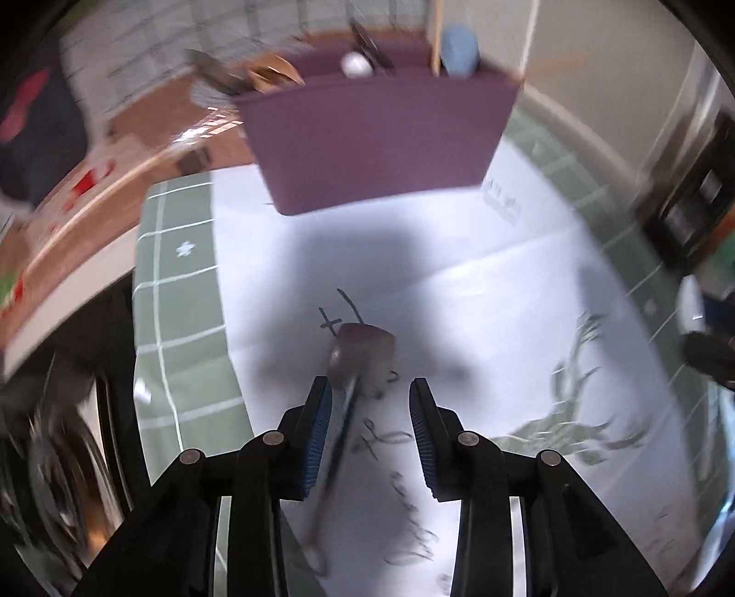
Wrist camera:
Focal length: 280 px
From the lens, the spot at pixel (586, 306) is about 16.9 cm away.
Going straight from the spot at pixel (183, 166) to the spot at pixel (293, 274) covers 16.8 cm.
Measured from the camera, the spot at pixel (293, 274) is 18.1 cm away.
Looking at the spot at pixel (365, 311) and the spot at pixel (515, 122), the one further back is the spot at pixel (515, 122).
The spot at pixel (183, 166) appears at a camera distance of 19.9 cm.
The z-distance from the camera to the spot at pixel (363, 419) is 14.4 cm.
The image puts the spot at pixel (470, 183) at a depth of 21.0 cm.
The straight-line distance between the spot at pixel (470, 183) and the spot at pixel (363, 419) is 19.8 cm.
